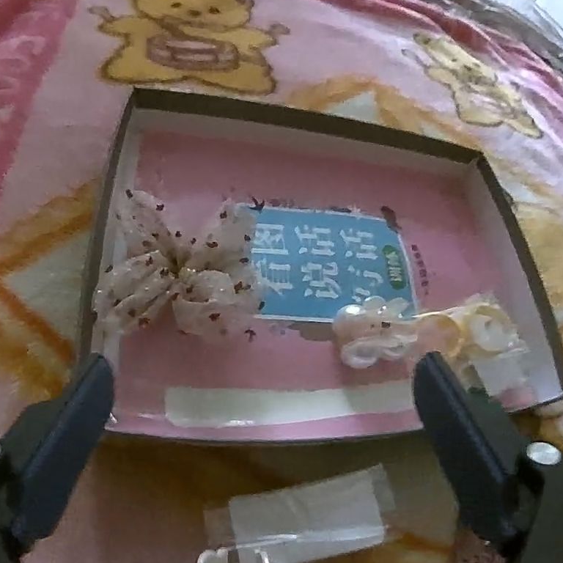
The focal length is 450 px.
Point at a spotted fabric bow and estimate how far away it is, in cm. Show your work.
Position in the image: (207, 276)
Endpoints: (116, 262), (251, 264)
Size in the image = sqrt((251 - 116)**2 + (264 - 262)**2) = 135 px
Physical size ~ 7.0 cm
Depth = focal length * physical size / size in the image = 450 * 7.0 / 135 = 23.3 cm
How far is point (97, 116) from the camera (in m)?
0.319
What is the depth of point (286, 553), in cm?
17.2
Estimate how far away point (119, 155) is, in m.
0.274
